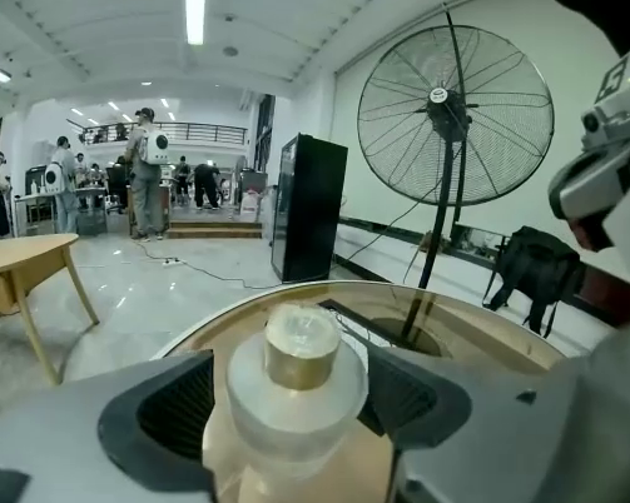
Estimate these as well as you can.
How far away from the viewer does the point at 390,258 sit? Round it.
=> That's 159 centimetres.
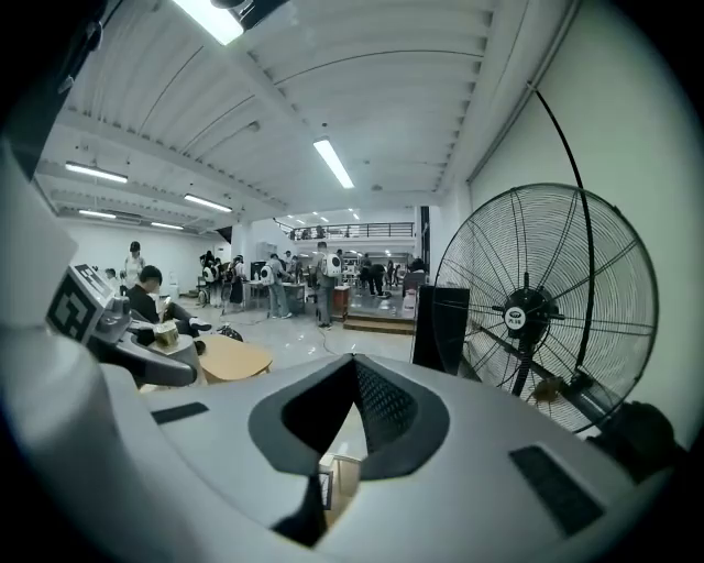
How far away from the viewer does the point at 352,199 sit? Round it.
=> That's 370 centimetres.
